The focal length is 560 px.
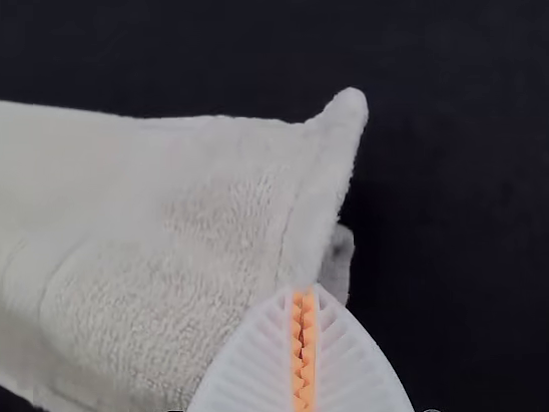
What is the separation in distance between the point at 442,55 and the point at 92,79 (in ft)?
0.513

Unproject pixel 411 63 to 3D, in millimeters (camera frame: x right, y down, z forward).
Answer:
(52, -54, 199)

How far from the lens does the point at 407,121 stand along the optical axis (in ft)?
0.620

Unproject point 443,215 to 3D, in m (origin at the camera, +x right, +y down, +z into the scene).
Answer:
(0.054, 0.003, 0.171)

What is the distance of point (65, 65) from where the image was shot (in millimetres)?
252

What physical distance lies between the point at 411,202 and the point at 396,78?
0.052 meters

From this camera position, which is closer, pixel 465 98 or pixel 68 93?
pixel 465 98

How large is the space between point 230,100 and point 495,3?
11.9 cm

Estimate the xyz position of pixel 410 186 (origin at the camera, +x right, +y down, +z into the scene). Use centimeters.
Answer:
(4.5, -0.6, 17.9)

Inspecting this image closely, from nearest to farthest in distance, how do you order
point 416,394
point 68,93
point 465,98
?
1. point 416,394
2. point 465,98
3. point 68,93

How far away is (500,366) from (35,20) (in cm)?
29.7

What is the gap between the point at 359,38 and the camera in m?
0.210

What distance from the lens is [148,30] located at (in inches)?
9.64

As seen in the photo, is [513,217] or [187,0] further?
[187,0]

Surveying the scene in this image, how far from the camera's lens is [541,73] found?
183 millimetres

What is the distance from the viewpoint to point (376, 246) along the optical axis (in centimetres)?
17.3

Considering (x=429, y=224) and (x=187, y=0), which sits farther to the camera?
(x=187, y=0)

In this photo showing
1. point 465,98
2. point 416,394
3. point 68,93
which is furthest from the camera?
point 68,93

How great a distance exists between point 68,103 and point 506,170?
190 millimetres

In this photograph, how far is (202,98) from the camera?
8.54 inches

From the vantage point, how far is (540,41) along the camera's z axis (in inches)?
7.46

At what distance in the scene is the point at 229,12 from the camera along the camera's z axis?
0.234 m

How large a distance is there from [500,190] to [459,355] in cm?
5.6
